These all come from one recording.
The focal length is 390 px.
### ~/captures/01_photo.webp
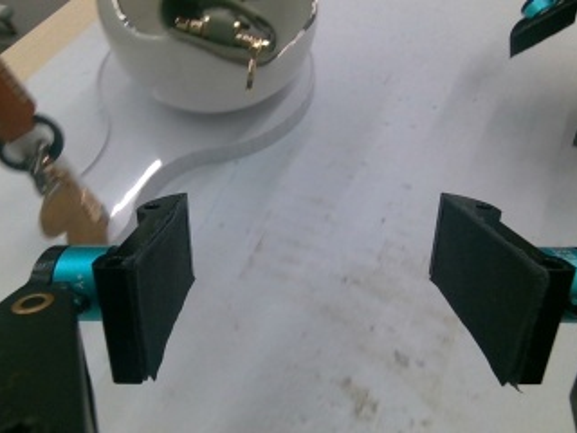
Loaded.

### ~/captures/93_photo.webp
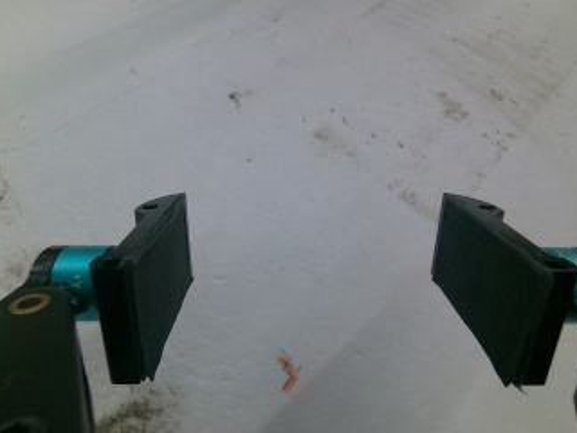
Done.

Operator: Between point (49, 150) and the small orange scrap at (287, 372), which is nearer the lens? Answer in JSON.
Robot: {"estimate": "small orange scrap at (287, 372)"}
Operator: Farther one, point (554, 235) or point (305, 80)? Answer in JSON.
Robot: {"estimate": "point (305, 80)"}
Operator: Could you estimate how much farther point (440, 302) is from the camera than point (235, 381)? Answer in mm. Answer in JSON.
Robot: {"estimate_mm": 22}
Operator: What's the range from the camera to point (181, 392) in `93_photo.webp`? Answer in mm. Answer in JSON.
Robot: {"estimate_mm": 126}
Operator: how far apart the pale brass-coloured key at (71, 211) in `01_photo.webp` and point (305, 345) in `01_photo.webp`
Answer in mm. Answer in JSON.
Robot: {"estimate_mm": 136}
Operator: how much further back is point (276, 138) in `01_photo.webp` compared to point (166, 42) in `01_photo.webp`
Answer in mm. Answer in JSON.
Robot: {"estimate_mm": 79}
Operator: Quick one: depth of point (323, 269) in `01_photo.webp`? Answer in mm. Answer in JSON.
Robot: {"estimate_mm": 231}
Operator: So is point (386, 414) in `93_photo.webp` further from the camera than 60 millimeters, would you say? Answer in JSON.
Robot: {"estimate": true}
